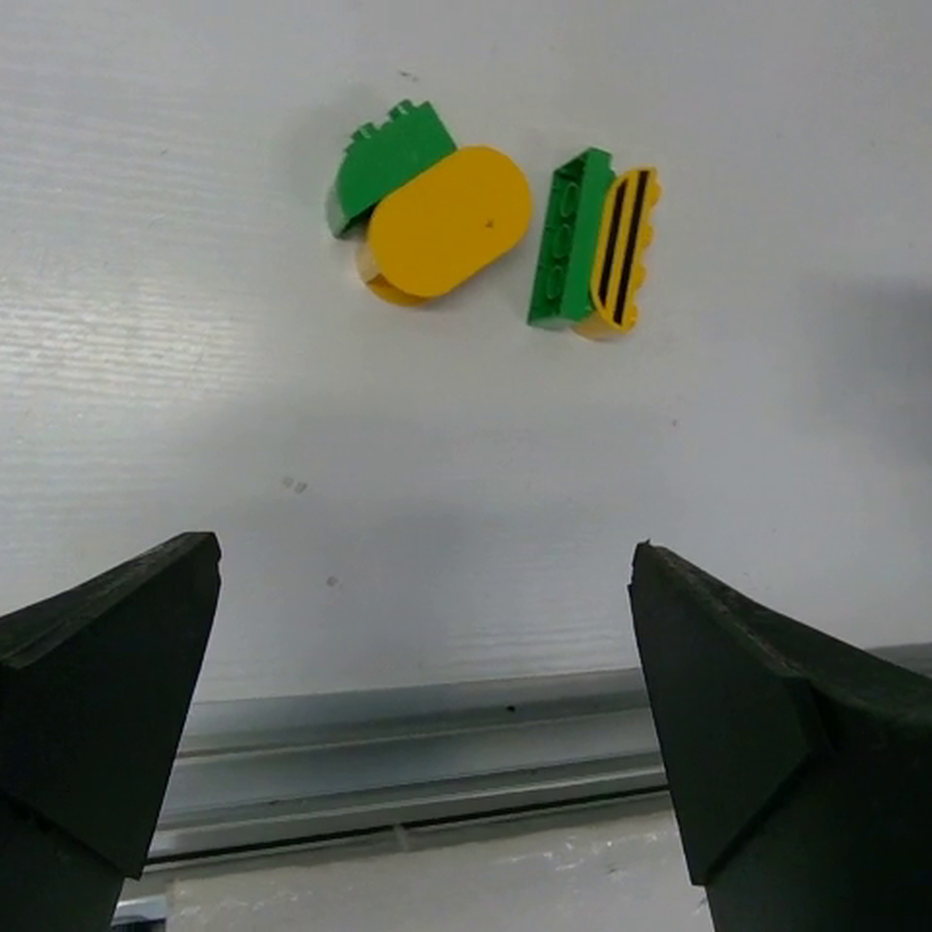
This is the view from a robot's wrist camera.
In this image, is the yellow rounded plastic brick near (x=457, y=218) less than 300mm from the tips of the fingers? Write 1 for yes and 0 for no.

1

